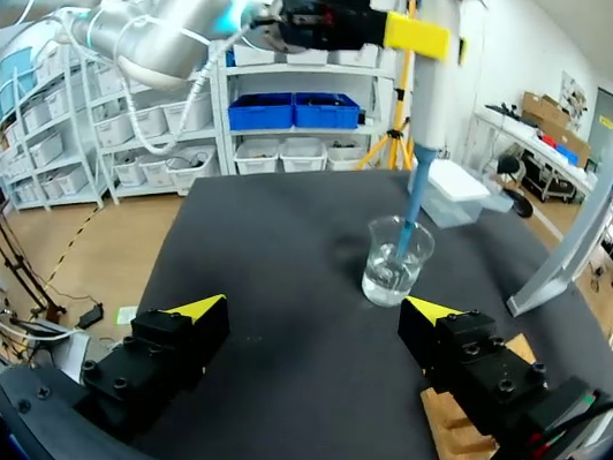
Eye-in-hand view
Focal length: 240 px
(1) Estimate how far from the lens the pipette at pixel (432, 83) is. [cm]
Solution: 12.2 cm.
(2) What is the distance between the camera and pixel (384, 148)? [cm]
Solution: 168.2 cm.
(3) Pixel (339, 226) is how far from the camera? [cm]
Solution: 36.6 cm.
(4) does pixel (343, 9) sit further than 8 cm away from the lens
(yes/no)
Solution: Yes.
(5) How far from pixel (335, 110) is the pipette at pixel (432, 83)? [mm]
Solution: 1414 mm.
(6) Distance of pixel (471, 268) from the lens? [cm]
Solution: 29.1 cm.
